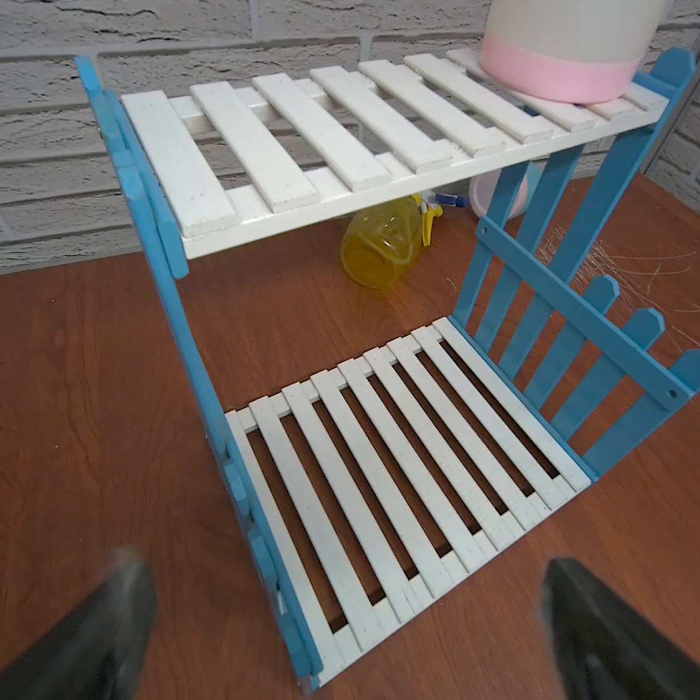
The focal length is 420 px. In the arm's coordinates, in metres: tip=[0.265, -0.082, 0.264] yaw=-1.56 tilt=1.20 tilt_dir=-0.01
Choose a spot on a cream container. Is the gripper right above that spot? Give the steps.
Cream container: at (572, 13)
Spot straight below the gripper: (329, 684)
Error right in the picture ≈ 0.099 m
Error up in the picture ≈ 0.208 m
Picture right, in the arm's axes = (cos(yaw), sin(yaw)) = (cos(-1.56), sin(-1.56)) = (0.011, -1.000)
Picture up, in the arm's axes = (-sin(yaw), cos(yaw)) = (1.000, 0.011)
Move = error right × picture right + error up × picture up = 0.099 × (0.011, -1.000) + 0.208 × (1.000, 0.011) = (0.209, -0.097) m
Goal = tip + move = (0.265, -0.082) + (0.209, -0.097) = (0.474, -0.179) m
Length of the move = √(0.209² + (-0.097)²) = 0.230 m
Lined up (within 0.02 m)? 0.230 ≥ 0.02, so no
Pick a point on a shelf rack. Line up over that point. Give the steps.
Shelf rack: at (346, 141)
Spot straight below the gripper: (329, 684)
Error right in the picture ≈ -0.003 m
Error up in the picture ≈ 0.152 m
Picture right, in the arm's axes = (cos(yaw), sin(yaw)) = (cos(-1.56), sin(-1.56)) = (0.011, -1.000)
Picture up, in the arm's axes = (-sin(yaw), cos(yaw)) = (1.000, 0.011)
Move = error right × picture right + error up × picture up = -0.003 × (0.011, -1.000) + 0.152 × (1.000, 0.011) = (0.152, 0.005) m
Goal = tip + move = (0.265, -0.082) + (0.152, 0.005) = (0.417, -0.077) m
Length of the move = √(0.152² + 0.005²) = 0.152 m
Lined up to begin with (within 0.02 m)? 0.152 ≥ 0.02, so no
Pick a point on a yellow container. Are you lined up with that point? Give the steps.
Yellow container: at (379, 252)
Spot straight below the gripper: (329, 684)
Error right in the picture ≈ 0.044 m
Error up in the picture ≈ 0.373 m
Picture right, in the arm's axes = (cos(yaw), sin(yaw)) = (cos(-1.56), sin(-1.56)) = (0.011, -1.000)
Picture up, in the arm's axes = (-sin(yaw), cos(yaw)) = (1.000, 0.011)
Move = error right × picture right + error up × picture up = 0.044 × (0.011, -1.000) + 0.373 × (1.000, 0.011) = (0.373, -0.040) m
Goal = tip + move = (0.265, -0.082) + (0.373, -0.040) = (0.638, -0.122) m
Length of the move = √(0.373² + (-0.040)²) = 0.375 m
Lined up (within 0.02 m)? 0.375 ≥ 0.02, so no
